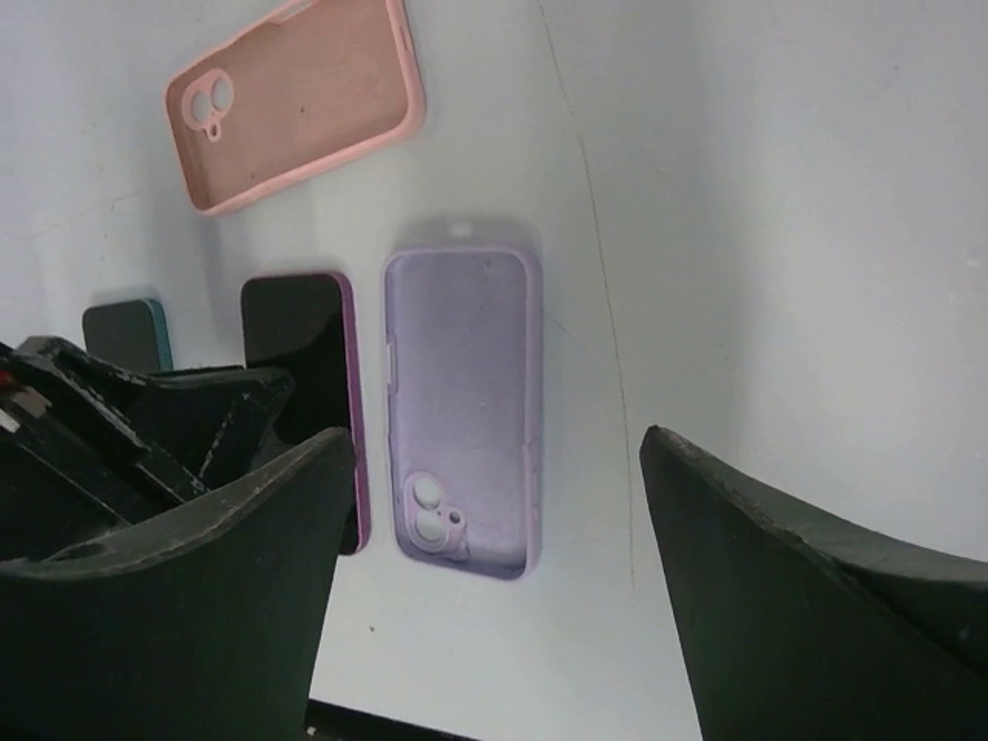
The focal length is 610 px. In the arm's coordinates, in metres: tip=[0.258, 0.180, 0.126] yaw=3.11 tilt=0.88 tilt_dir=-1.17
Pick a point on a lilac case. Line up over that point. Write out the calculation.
Lilac case: at (460, 304)
Going straight down, the gripper lands at: (622, 388)
Offset right in the image ≈ -0.074 m
Offset up in the image ≈ 0.035 m
Image right, in the arm's axes = (cos(yaw), sin(yaw)) = (cos(3.11), sin(3.11)) = (-1.000, 0.032)
Image up, in the arm's axes = (-sin(yaw), cos(yaw)) = (-0.032, -1.000)
Move = offset right × image right + offset up × image up = -0.074 × (-1.000, 0.032) + 0.035 × (-0.032, -1.000) = (0.073, -0.037) m
Target = tip + move = (0.258, 0.180) + (0.073, -0.037) = (0.331, 0.143) m
Distance to move = √(0.073² + (-0.037)²) = 0.082 m
Lined up to begin with (within 0.02 m)? 0.082 ≥ 0.02, so no
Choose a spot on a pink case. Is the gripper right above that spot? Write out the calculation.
Pink case: at (314, 88)
Going straight down, the gripper lands at: (622, 388)
Offset right in the image ≈ -0.151 m
Offset up in the image ≈ 0.139 m
Image right, in the arm's axes = (cos(yaw), sin(yaw)) = (cos(3.11), sin(3.11)) = (-1.000, 0.032)
Image up, in the arm's axes = (-sin(yaw), cos(yaw)) = (-0.032, -1.000)
Move = offset right × image right + offset up × image up = -0.151 × (-1.000, 0.032) + 0.139 × (-0.032, -1.000) = (0.147, -0.144) m
Target = tip + move = (0.258, 0.180) + (0.147, -0.144) = (0.405, 0.036) m
Distance to move = √(0.147² + (-0.144)²) = 0.206 m
Lined up (within 0.02 m)? 0.206 ≥ 0.02, so no
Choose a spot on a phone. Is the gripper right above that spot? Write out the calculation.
Phone: at (300, 328)
Going straight down, the gripper lands at: (622, 388)
Offset right in the image ≈ -0.167 m
Offset up in the image ≈ 0.023 m
Image right, in the arm's axes = (cos(yaw), sin(yaw)) = (cos(3.11), sin(3.11)) = (-1.000, 0.032)
Image up, in the arm's axes = (-sin(yaw), cos(yaw)) = (-0.032, -1.000)
Move = offset right × image right + offset up × image up = -0.167 × (-1.000, 0.032) + 0.023 × (-0.032, -1.000) = (0.166, -0.028) m
Target = tip + move = (0.258, 0.180) + (0.166, -0.028) = (0.424, 0.152) m
Distance to move = √(0.166² + (-0.028)²) = 0.168 m
Lined up (within 0.02 m)? 0.168 ≥ 0.02, so no
